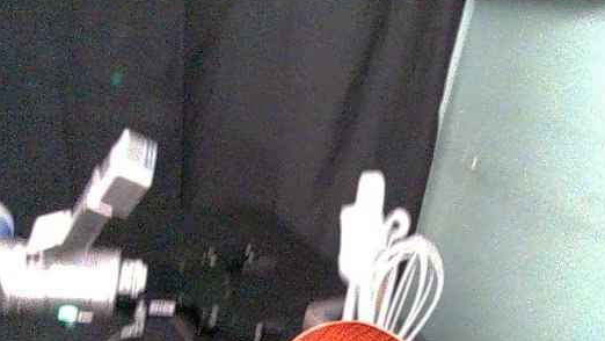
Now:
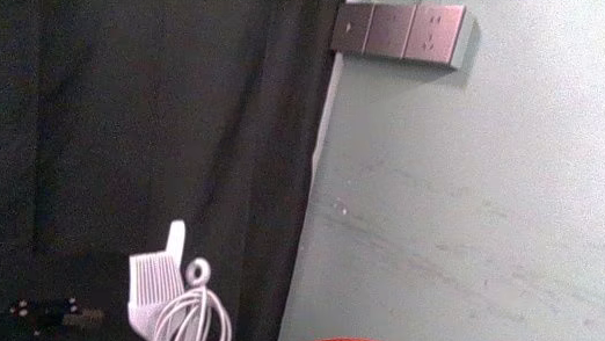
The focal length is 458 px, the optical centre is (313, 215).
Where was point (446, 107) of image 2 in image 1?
[603, 44]
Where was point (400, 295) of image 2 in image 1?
[537, 248]
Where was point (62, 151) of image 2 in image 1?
[204, 110]
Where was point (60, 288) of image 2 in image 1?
[209, 238]
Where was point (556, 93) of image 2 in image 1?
out of view
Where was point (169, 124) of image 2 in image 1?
[300, 79]
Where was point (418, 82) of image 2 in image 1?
[568, 19]
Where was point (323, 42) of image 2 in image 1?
out of view
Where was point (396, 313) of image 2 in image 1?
[532, 267]
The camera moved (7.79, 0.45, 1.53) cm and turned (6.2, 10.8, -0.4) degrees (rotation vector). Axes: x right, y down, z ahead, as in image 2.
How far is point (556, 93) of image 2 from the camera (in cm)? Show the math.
In image 1: out of view, so can't triangulate
Depth by eye ~ 64.0 cm
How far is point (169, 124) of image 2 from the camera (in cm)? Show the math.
In image 1: (300, 79)
Lens distortion: small
Without the rotation = (300, 79) rotated by (-6.2, -10.8, 0.4) degrees = (214, 129)
Shift in x = 214 - 169 = 45 px
Pixels from centre = 214 - 313 = -99 px
Depth = (focal length * move right - pixels from centre * move ahead) / shift = (458 * 7.79 - (-99) * 1.53) / 45 = (3567.82 - (-151.47)) / 45 = 3719.29 / 45 = 82.7 cm
